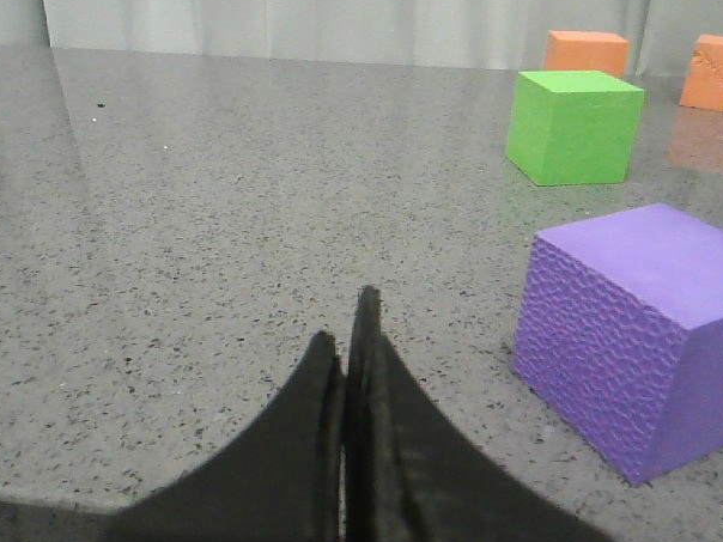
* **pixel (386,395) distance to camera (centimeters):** 9.2
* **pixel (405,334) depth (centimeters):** 24.4
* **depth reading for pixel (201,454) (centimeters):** 18.8
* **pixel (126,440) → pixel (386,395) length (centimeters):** 13.3
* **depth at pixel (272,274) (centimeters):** 28.2
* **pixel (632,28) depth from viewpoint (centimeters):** 66.8
